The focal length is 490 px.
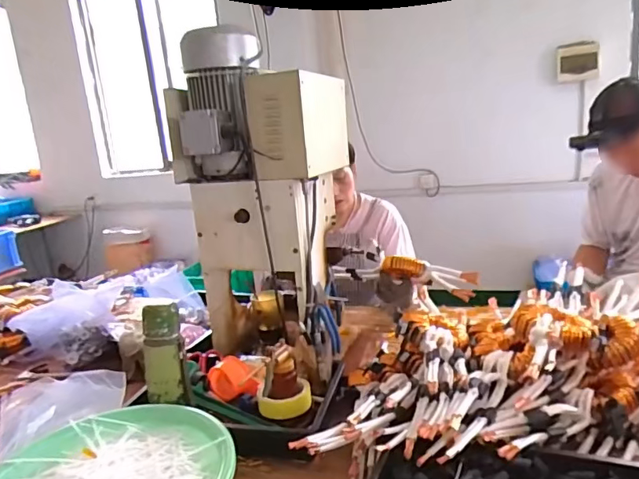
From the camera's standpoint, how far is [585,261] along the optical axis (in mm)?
1525

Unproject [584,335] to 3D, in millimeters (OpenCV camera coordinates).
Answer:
(408, 148, 750)

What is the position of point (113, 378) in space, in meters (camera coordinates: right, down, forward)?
(-0.341, 0.229, 0.805)

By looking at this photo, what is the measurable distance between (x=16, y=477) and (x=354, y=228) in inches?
43.26

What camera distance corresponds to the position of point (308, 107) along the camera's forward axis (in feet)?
3.047

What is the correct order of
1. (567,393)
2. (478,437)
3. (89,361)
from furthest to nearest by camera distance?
(89,361)
(567,393)
(478,437)

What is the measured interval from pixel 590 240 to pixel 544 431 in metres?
1.006

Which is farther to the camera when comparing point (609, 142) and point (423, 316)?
point (609, 142)

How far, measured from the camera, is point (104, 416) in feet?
2.473

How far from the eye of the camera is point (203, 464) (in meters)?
0.660

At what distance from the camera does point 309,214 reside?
3.303 ft

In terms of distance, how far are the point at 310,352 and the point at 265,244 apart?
0.774 ft

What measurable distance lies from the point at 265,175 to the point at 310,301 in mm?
279

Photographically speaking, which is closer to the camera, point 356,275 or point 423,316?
point 423,316

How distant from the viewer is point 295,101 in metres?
0.913

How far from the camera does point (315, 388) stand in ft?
3.051

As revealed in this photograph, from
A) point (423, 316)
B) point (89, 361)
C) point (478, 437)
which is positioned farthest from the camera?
point (89, 361)

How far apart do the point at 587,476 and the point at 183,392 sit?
0.628 meters

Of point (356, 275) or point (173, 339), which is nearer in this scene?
point (173, 339)

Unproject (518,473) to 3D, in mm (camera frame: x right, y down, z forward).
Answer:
(265, 312, 648)

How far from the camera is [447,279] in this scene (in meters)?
1.142

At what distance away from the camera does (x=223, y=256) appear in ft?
3.488

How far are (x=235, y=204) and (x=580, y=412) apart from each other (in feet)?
2.354
